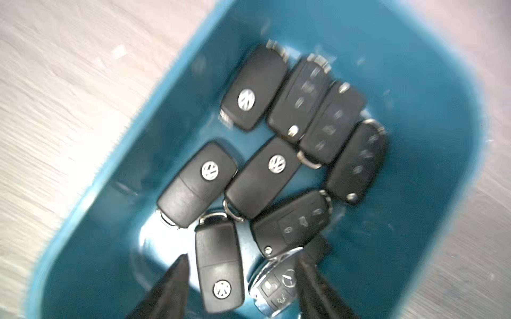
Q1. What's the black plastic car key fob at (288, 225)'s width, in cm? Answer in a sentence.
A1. In reality, the black plastic car key fob at (288, 225) is 3.2 centimeters wide.

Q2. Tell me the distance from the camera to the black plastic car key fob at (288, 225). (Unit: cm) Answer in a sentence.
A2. The black plastic car key fob at (288, 225) sits 13.2 centimeters from the camera.

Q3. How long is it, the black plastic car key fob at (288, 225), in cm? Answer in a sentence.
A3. The estimate for the length of the black plastic car key fob at (288, 225) is 6.5 centimeters.

